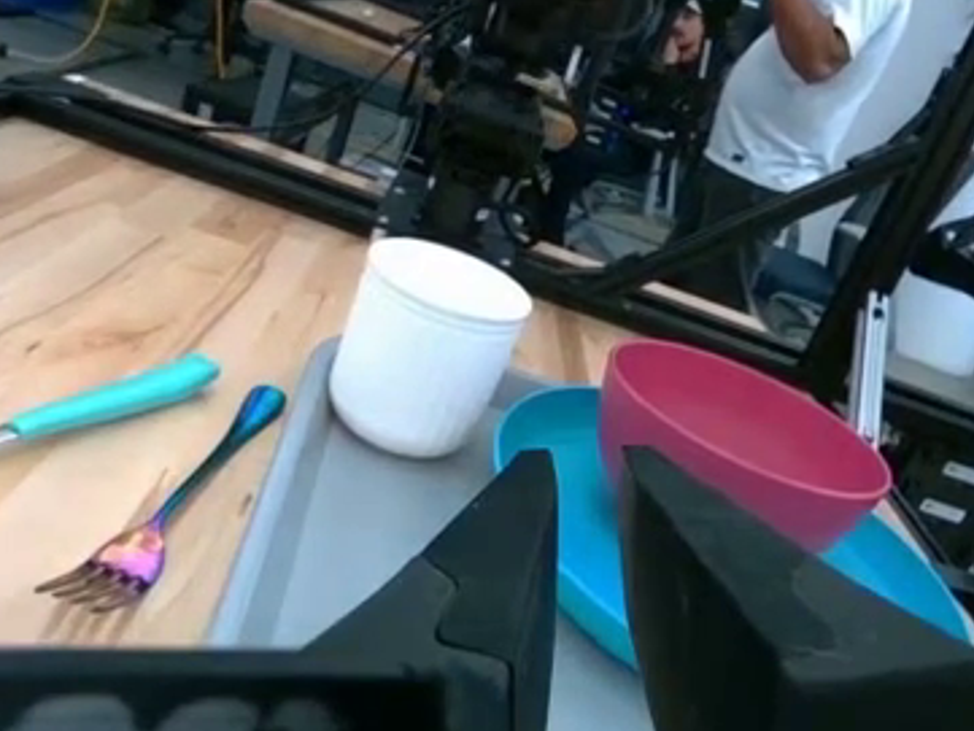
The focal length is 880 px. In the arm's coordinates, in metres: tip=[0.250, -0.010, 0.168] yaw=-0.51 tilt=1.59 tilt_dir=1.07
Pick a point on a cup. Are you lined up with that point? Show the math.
Cup: pixel (424, 346)
Spot straight below the gripper: below the picture
Offset right in the picture ≈ -0.021 m
Offset up in the picture ≈ 0.298 m
Picture right, in the arm's axes = (cos(yaw), sin(yaw)) = (cos(-0.51), sin(-0.51)) = (0.873, -0.488)
Picture up, in the arm's axes = (-sin(yaw), cos(yaw)) = (0.488, 0.873)
Move = offset right × picture right + offset up × picture up = -0.021 × (0.873, -0.488) + 0.298 × (0.488, 0.873) = (0.127, 0.270) m
New position = tip + move = (0.250, -0.010) + (0.127, 0.270) = (0.377, 0.260) m
Distance to move = √(0.127² + 0.270²) = 0.298 m
Lined up (within 0.02 m)? 0.298 ≥ 0.02, so no
